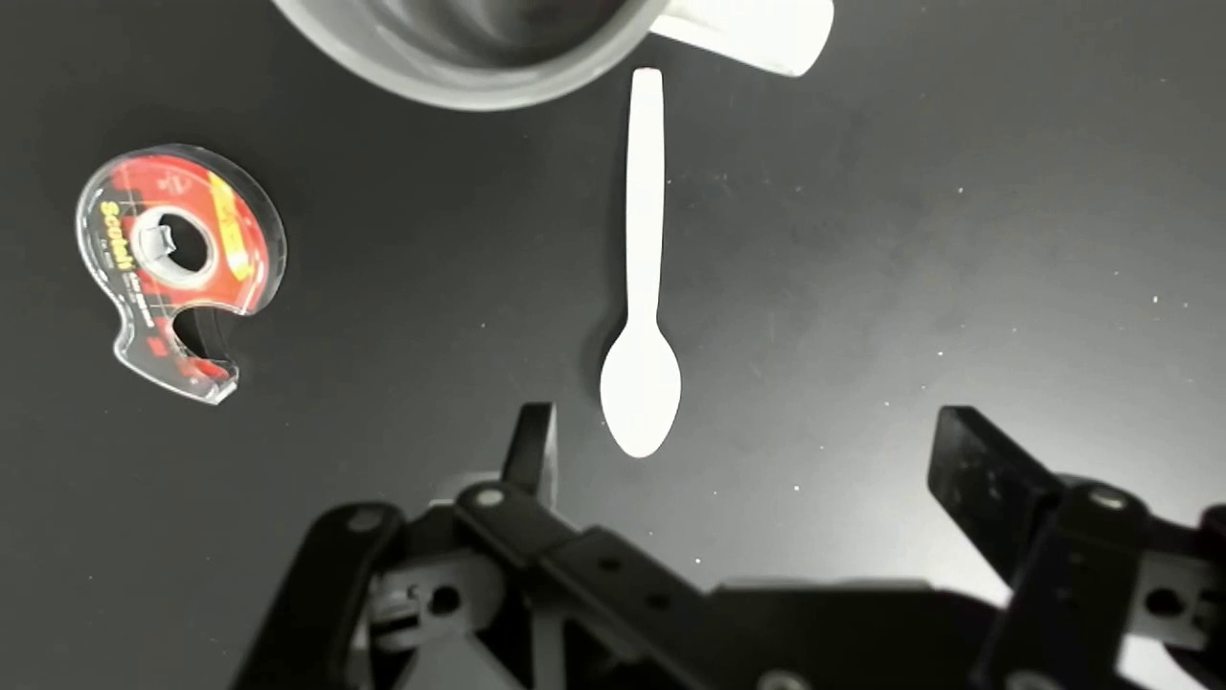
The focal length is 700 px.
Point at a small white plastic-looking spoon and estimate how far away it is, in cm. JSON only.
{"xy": [640, 375], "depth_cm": 28.2}
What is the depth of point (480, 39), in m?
0.231
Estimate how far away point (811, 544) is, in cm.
31.7
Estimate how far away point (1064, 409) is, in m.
0.294
